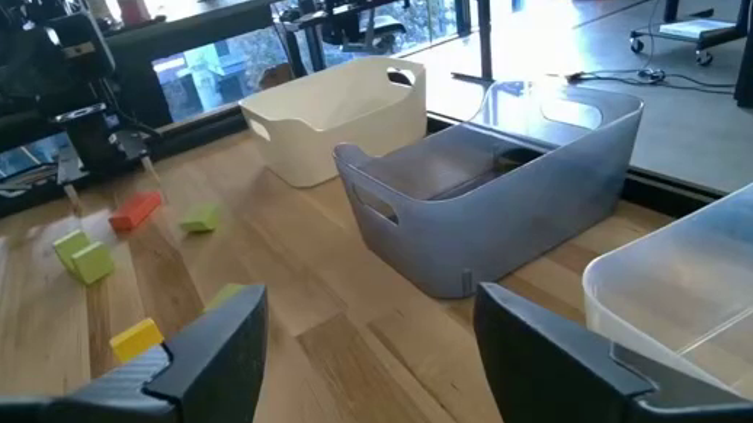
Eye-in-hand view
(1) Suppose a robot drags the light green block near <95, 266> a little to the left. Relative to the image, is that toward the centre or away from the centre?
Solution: away from the centre
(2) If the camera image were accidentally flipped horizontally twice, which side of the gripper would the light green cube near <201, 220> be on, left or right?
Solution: left
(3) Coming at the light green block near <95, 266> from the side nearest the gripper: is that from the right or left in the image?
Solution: right
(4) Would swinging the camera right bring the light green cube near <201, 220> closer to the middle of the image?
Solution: no
